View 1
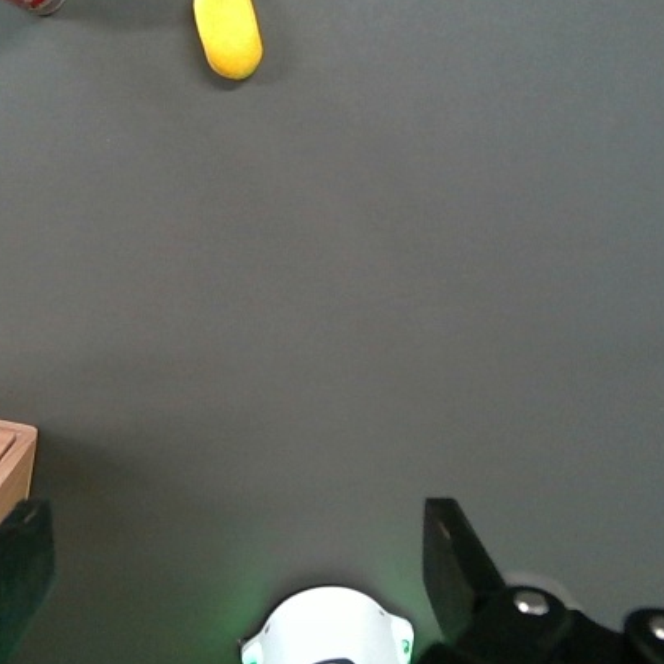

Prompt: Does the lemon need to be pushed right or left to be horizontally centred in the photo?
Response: right

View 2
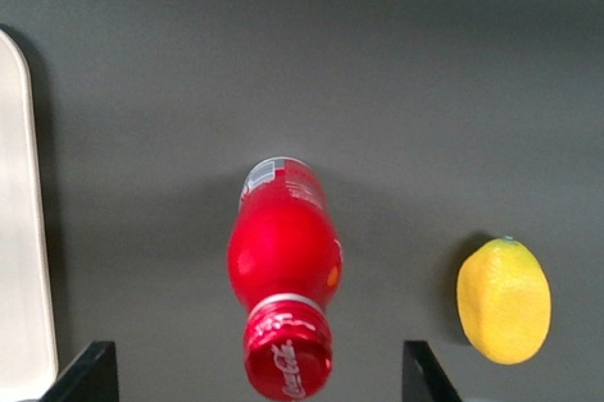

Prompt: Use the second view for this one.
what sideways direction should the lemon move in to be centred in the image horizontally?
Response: left

